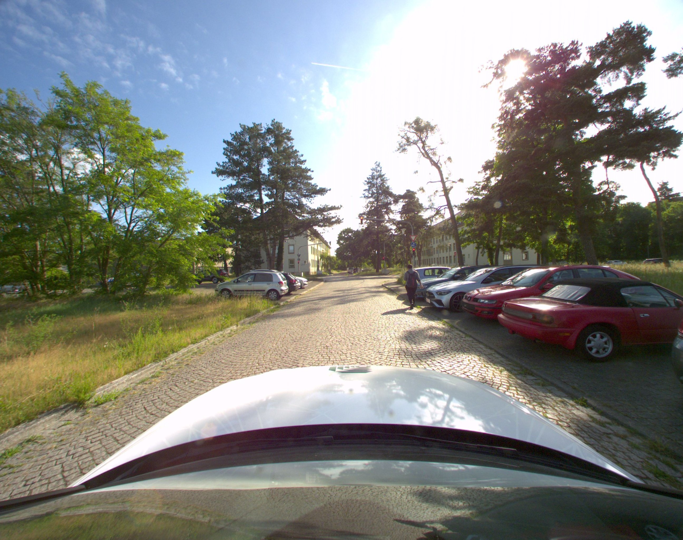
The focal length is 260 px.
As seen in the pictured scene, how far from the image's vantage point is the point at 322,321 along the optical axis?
732cm

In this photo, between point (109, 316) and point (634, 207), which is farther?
point (634, 207)

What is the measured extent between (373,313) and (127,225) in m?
13.2

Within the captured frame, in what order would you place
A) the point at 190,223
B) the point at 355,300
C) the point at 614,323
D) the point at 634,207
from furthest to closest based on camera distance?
the point at 634,207
the point at 190,223
the point at 355,300
the point at 614,323

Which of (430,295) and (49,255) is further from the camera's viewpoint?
(49,255)

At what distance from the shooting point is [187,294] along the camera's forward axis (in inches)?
491

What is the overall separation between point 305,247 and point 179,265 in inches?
2005

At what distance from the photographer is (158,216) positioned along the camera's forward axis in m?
13.2

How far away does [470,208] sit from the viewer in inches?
578

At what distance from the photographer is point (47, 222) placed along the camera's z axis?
942cm

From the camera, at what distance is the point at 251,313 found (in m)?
8.89

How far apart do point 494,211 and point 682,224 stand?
10235 centimetres

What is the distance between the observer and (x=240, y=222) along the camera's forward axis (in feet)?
102

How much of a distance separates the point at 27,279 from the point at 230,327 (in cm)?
1013

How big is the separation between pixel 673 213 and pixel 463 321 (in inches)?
4189

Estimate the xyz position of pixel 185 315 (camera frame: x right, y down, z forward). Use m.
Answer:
(-5.54, 1.60, 8.81)

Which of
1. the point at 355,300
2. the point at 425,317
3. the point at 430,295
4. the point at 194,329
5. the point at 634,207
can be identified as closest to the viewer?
the point at 194,329

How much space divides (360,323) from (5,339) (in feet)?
27.0

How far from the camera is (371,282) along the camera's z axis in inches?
1075

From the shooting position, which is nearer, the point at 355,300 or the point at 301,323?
the point at 301,323

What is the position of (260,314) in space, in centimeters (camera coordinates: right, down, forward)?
(-316, 167, 936)

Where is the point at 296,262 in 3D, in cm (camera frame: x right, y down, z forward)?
(-1232, -138, 6252)

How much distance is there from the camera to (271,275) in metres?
13.5
